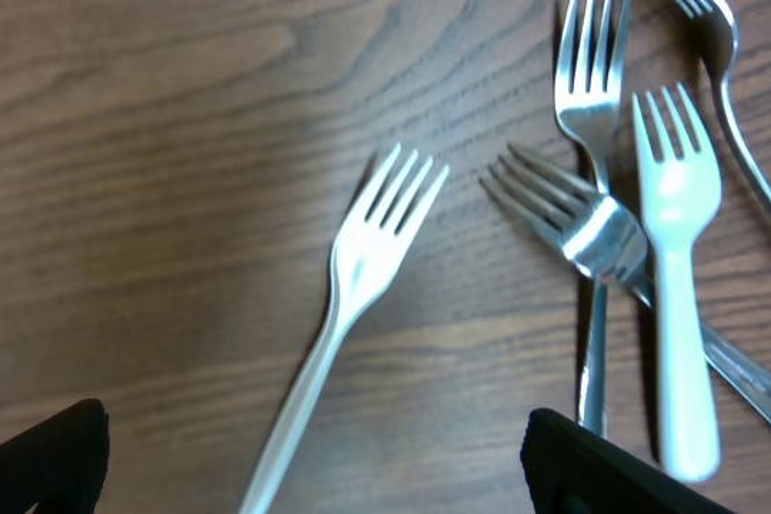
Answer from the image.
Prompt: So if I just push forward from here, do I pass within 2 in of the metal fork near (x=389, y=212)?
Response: Yep.

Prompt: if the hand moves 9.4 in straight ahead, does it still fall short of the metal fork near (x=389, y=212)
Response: Nope.

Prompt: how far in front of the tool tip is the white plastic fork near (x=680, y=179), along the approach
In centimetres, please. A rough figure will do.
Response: 8 cm.

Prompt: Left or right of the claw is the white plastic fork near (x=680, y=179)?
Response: Right.

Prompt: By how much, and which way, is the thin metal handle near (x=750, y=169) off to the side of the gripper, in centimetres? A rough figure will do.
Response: Right 17 cm.

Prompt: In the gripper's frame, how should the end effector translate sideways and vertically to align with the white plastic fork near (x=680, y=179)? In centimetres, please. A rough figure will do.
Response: Right 12 cm and up 3 cm.

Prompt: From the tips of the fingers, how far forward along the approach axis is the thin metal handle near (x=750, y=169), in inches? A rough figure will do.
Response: 4 in.

